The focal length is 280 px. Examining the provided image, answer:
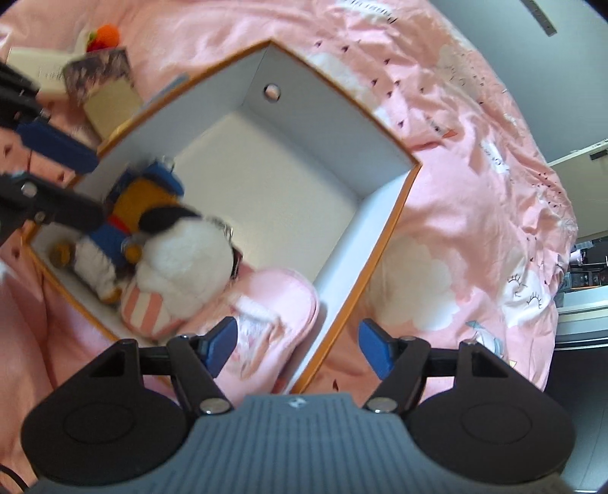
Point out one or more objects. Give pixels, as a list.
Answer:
- pink pouch (274,304)

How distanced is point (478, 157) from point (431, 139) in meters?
0.178

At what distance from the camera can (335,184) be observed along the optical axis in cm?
36.3

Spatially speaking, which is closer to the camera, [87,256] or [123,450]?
[123,450]

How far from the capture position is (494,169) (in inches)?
22.04

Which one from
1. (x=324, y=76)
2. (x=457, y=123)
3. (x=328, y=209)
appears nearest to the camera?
(x=324, y=76)

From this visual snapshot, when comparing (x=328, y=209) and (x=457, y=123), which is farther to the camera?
(x=457, y=123)

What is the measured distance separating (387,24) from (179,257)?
0.637 metres

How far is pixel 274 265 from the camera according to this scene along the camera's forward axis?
1.022ft

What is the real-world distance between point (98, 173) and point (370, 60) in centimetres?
44.1

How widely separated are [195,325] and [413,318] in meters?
0.226

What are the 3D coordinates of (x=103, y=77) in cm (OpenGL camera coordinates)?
(-22.2, 20.3, -22.0)

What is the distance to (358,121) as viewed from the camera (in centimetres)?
27.8

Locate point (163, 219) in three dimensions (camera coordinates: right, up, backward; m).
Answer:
(-0.103, 0.027, -0.199)

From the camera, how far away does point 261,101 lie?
319mm

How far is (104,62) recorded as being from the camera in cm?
21.4

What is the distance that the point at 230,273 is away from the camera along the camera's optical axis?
0.225 m

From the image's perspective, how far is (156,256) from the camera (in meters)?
0.187
